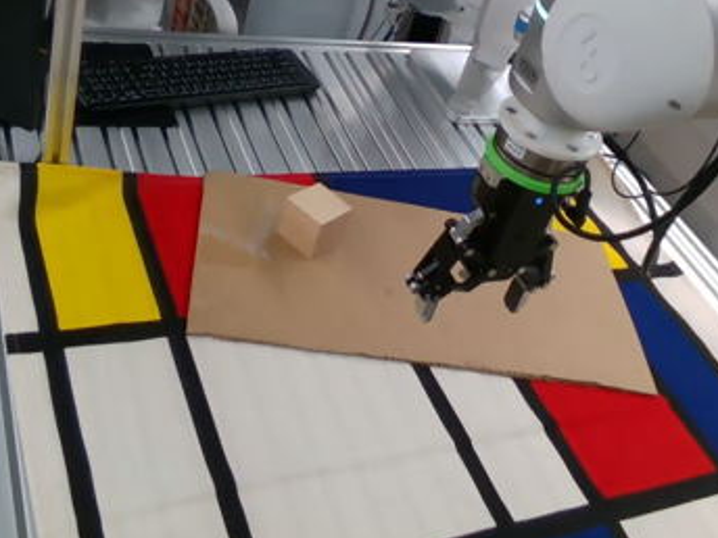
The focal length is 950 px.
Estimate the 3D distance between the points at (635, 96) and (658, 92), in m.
0.015
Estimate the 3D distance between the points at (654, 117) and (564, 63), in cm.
6.3
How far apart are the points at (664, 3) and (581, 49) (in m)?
0.059
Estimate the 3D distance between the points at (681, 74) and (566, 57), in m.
0.077
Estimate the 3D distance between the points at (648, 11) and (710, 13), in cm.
3.7
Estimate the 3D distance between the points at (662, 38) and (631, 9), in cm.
2.6
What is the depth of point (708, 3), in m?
0.490
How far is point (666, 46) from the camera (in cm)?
50.8
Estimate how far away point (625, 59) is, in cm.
52.8
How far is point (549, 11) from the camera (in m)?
0.571
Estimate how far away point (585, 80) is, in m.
0.552
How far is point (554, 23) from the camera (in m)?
0.566
